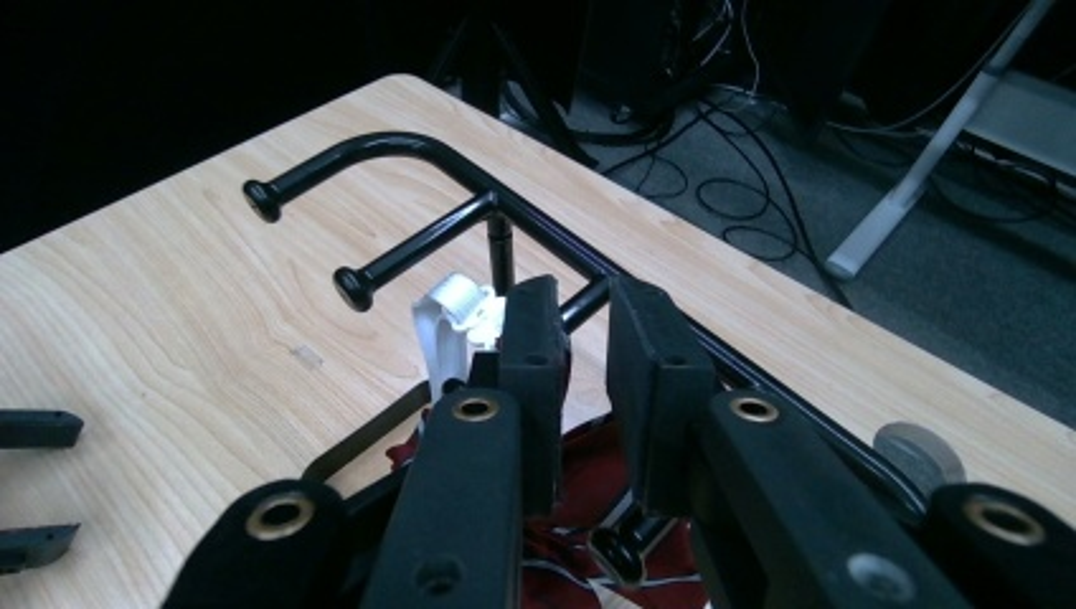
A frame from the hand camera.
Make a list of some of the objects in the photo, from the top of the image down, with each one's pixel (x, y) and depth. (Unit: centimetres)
black cable: [658, 128]; 162.0 cm
black cable: [1034, 189]; 154.0 cm
white plastic object: [458, 318]; 15.1 cm

